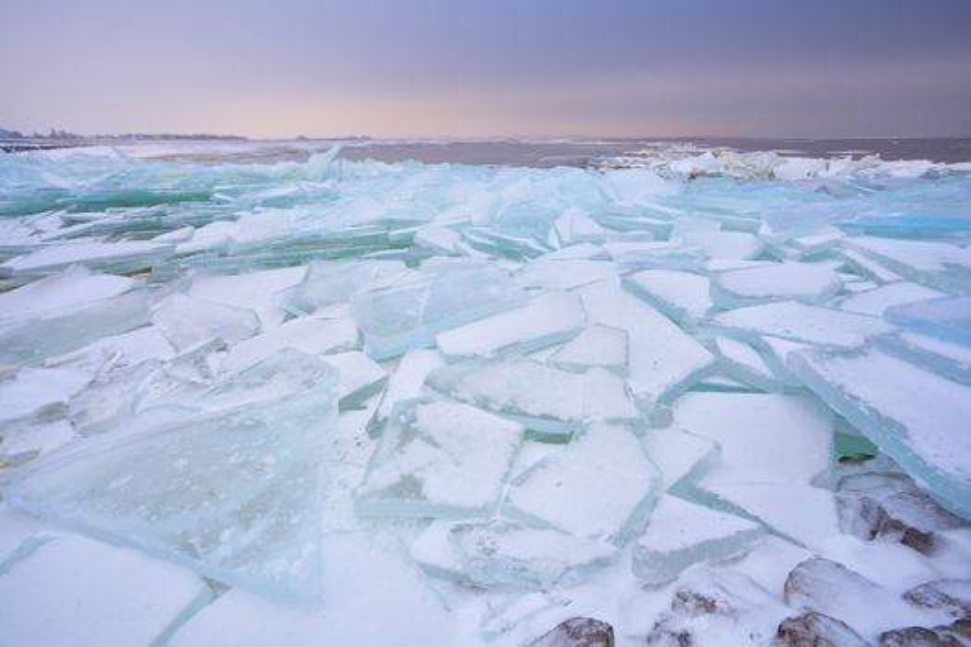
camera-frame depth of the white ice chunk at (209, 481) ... 1.7 metres
